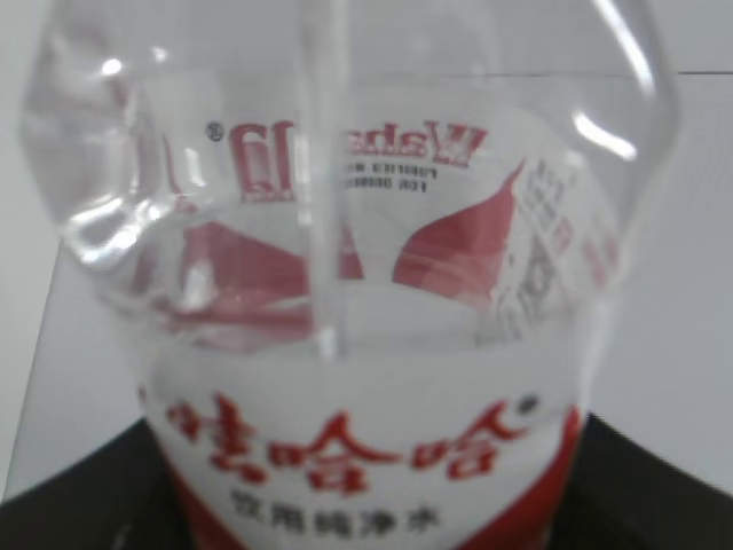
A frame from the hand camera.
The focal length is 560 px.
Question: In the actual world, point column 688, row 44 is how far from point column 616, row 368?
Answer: 0.19 m

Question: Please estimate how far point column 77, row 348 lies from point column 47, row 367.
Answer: 0.02 m

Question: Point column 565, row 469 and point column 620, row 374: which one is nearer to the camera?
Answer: point column 565, row 469

